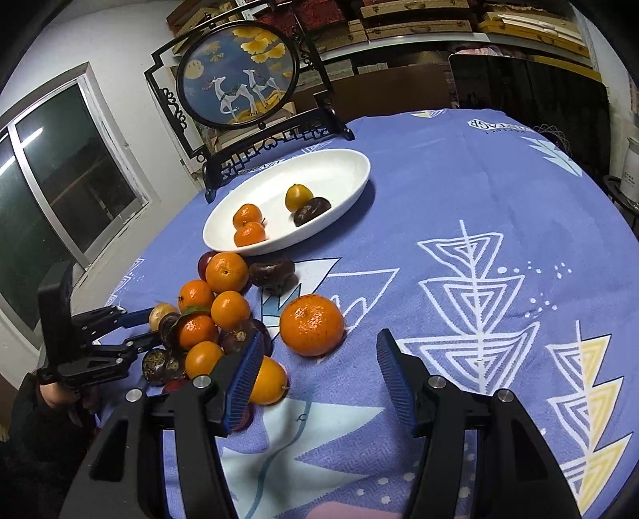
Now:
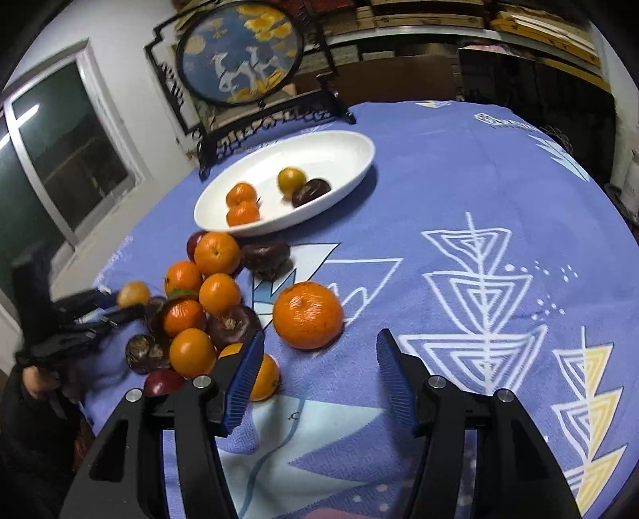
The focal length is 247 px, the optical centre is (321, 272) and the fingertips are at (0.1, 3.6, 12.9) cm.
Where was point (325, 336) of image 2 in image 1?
[327, 343]
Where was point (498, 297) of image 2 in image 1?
[490, 298]
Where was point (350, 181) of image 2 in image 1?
[348, 198]
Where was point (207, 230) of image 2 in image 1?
[216, 251]
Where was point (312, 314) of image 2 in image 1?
[314, 323]
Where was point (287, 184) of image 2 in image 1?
[293, 202]
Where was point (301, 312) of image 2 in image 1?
[304, 322]
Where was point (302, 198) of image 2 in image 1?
[304, 217]
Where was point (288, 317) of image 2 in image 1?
[293, 327]
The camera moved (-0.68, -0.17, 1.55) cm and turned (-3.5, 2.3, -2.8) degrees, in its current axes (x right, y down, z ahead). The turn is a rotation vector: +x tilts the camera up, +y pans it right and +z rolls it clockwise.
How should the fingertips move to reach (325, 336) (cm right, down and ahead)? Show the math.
In image 1: (327, 343)
Lens distortion: small
Without the rotation = (327, 343) rotated by (3.5, -2.3, 2.8) degrees = (314, 327)
Disparity in x = 314 − 325 = -11 px
Pixels from centre = 314 − 321 = -7 px
Depth = (focal length × move right − pixels from centre × move ahead) ÷ disparity = (247 × (-0.68) − (-7) × 1.55) ÷ (-11) = (-167.96 − (-10.85)) ÷ (-11) = -157.11 ÷ (-11) = 14.3 cm
Right of the camera = (x − centre x) × depth ÷ focal length = (325 − 321) × 14.3 ÷ 247 = 0.2 cm
Down from the camera = (y − centre y) × depth ÷ focal length = (336 − 272) × 14.3 ÷ 247 = 3.7 cm
Offset = (right, down, depth) − fingertips = (0.2, 3.7, 14.3) − (0.1, 3.6, 12.9) = (0.1, 0.1, 1.4) cm
Would closing now pinch that exact spot? maybe
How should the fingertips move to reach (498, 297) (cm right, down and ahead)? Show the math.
In image 1: (490, 298)
Lens distortion: too large to triangulate
Estimated depth ≈ 14.3 cm
Right of the camera ≈ 12.7 cm
Down from the camera ≈ 1.8 cm
Offset = (right, down, depth) − fingertips = (12.7, 1.8, 14.3) − (0.1, 3.6, 12.9) = (12.6, -1.8, 1.4) cm
Would closing now pinch that exact spot? no
